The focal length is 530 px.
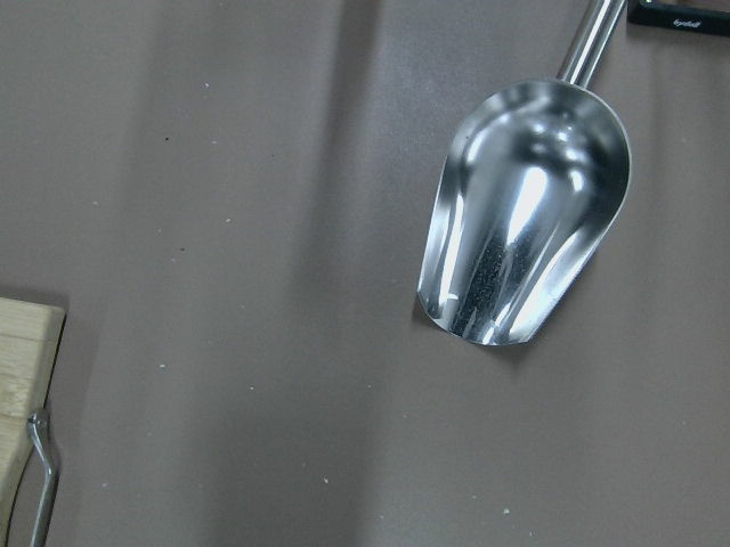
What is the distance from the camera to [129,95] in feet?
1.13

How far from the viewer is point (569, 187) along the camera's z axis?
0.964 feet

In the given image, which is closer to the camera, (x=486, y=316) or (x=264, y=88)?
(x=486, y=316)

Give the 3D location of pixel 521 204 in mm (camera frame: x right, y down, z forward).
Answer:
(88, -38, 298)

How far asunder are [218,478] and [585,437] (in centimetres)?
21.3

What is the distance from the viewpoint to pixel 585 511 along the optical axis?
0.30m

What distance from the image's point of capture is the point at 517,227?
0.979 feet

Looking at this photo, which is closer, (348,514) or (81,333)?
(348,514)

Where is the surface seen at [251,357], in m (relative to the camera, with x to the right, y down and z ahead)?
(-0.069, 0.051, 0.317)

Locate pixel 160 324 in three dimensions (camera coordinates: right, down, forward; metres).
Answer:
(-0.126, 0.032, 0.322)

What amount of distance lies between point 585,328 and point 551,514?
4.22 inches

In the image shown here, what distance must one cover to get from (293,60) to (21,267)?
217mm

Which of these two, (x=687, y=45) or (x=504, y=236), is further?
(x=687, y=45)

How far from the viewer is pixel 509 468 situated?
0.989 ft

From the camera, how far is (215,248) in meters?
0.33

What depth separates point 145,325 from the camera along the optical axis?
1.057 feet

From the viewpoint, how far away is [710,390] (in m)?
0.30

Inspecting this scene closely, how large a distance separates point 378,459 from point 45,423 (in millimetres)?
198

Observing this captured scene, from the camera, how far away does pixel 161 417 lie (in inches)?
12.34

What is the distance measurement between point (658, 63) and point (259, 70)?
0.26 meters

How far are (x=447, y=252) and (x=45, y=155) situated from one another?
10.45 inches
